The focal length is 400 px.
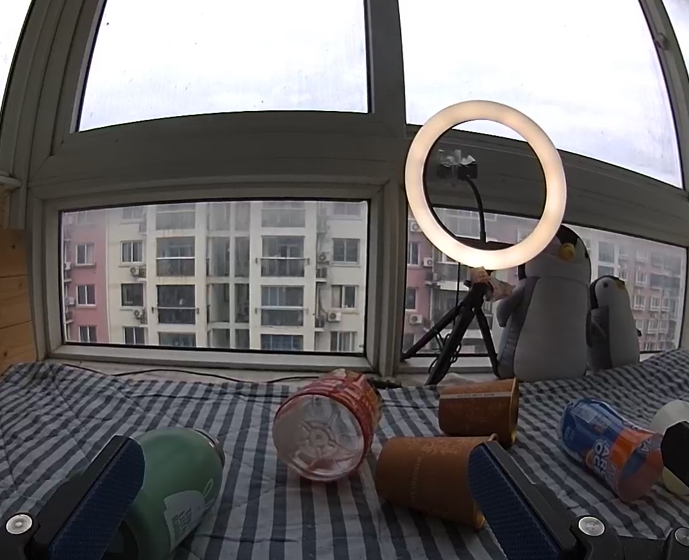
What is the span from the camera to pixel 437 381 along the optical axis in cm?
55.9

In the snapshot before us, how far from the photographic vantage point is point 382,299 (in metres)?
0.667

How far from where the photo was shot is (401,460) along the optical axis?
0.859 ft

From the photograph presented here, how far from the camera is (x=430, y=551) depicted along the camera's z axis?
21.1cm

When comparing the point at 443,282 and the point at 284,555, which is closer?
the point at 284,555

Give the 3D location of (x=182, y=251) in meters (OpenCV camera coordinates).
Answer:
(-0.295, -0.056, 0.683)

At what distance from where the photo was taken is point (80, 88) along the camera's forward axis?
0.599m

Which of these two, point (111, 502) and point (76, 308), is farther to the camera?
point (76, 308)

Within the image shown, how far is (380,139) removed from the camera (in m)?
0.643

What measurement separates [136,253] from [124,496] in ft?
2.276

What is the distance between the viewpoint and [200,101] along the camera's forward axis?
63.8cm

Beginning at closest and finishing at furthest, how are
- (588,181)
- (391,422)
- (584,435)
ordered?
(584,435), (391,422), (588,181)

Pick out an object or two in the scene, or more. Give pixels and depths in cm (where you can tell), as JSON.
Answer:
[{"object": "green flask", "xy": [170, 495], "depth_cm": 18.5}, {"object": "red clear container", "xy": [327, 428]}, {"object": "translucent white cup", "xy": [683, 418]}]

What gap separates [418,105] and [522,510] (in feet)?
2.471

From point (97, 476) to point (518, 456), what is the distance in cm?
38.1

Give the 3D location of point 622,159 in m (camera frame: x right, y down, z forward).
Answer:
(0.681, -0.309, 0.754)

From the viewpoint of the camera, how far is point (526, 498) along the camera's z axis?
74mm

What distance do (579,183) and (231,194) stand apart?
661 millimetres
